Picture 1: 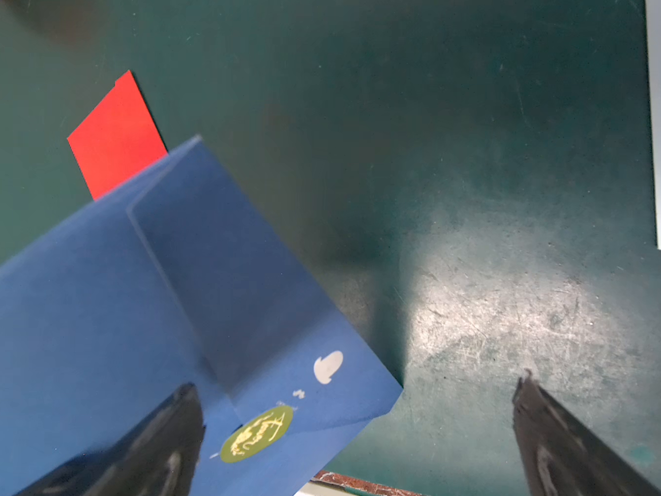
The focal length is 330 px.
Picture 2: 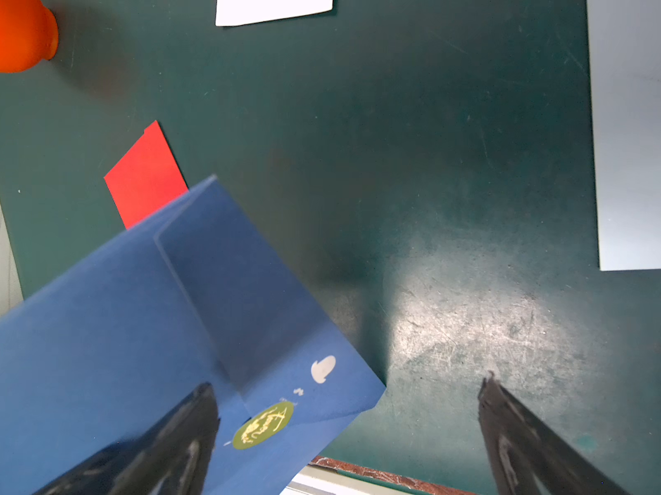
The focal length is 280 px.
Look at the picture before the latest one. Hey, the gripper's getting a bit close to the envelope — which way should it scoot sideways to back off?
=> Right.
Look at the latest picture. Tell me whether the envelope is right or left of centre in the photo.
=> Left.
